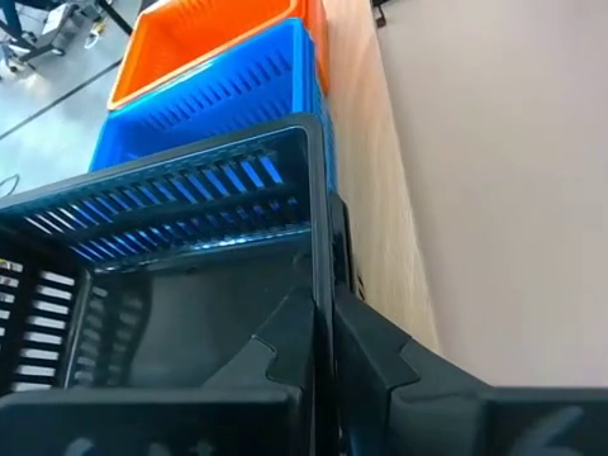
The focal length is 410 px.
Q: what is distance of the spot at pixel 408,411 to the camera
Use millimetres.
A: 51
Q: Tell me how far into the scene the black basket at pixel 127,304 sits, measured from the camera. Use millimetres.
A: 199
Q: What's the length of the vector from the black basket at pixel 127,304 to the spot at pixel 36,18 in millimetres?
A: 4373
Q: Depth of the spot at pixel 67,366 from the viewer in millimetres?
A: 192
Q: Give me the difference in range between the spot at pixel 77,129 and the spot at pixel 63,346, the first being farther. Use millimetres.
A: 2416
